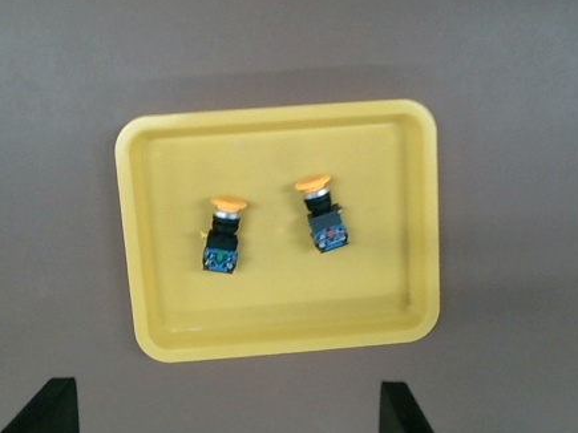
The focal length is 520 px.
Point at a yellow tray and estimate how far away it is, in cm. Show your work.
Pixel: (294, 298)
Endpoints: (125, 241), (437, 219)
Apparent size = √((437 − 125)² + (241 − 219)²) = 313 px
Real size ≈ 33.1 cm
Depth = focal length × real size ÷ apparent size = 520 × 33.1 ÷ 313 = 55.0 cm
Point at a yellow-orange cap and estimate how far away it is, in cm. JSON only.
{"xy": [314, 183], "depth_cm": 53.3}
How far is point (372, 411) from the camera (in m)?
0.598
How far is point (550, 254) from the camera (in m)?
0.581
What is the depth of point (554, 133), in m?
0.561
